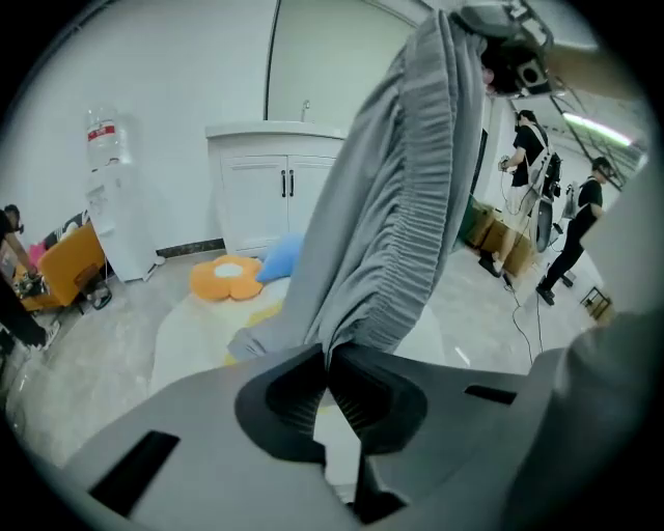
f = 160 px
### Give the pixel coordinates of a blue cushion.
(278, 260)

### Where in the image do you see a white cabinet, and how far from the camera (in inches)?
(275, 192), 26.4 inches

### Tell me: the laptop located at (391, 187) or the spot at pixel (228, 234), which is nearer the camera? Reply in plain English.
This photo doesn't show any laptop.

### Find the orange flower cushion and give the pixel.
(223, 279)

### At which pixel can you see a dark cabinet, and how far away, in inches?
I don't see a dark cabinet.

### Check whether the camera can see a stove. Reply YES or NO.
NO.

